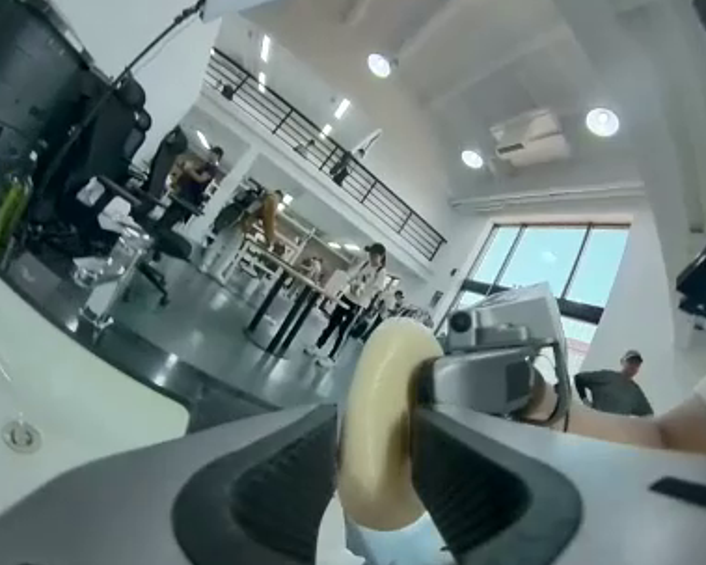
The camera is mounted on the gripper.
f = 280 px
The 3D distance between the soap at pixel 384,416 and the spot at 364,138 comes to 7.07 meters.
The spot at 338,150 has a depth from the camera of 6.20 meters.
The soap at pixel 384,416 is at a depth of 0.10 meters.
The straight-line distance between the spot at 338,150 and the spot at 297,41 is 2.66 meters.
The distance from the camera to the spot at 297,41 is 4.98 meters.
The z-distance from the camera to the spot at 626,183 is 3.51 meters.
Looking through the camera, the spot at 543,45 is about 3.21 meters away.
